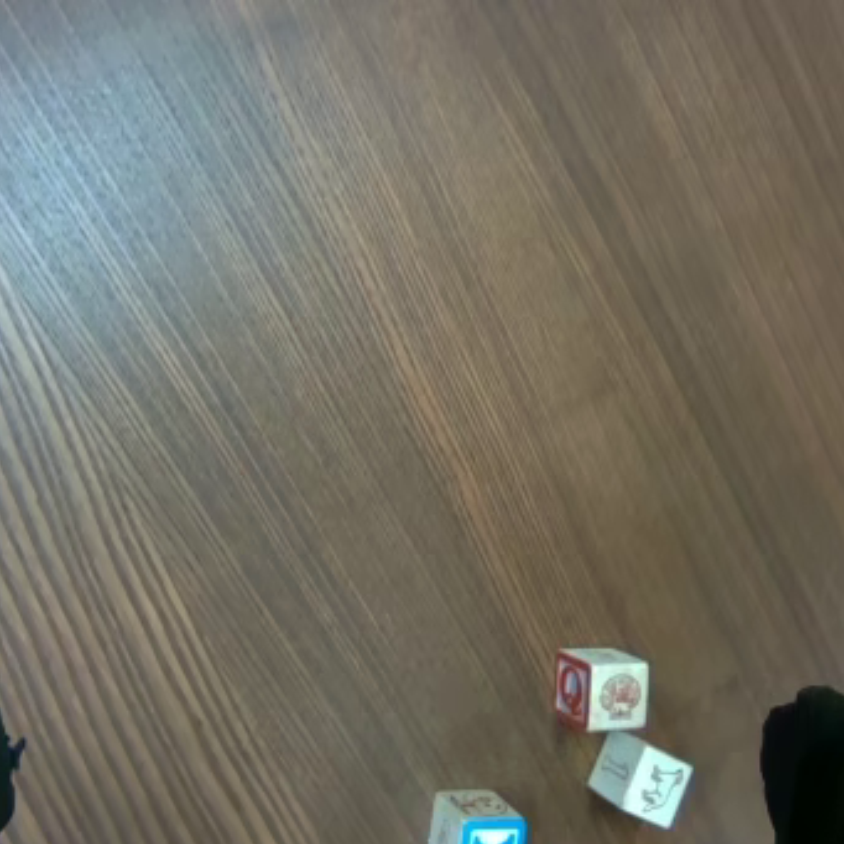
1. If this camera image were flipped horizontally once, which side of the blue-faced cube seen at (478,840) would the horse cube seen at (637,775) be on: left or right?
Left
2. When the blue-faced cube seen at (478,840) is spotted before the horse cube seen at (637,775) during a straight side-to-side glance across the photo, toward which side, right or left, is the glance moving?
Right
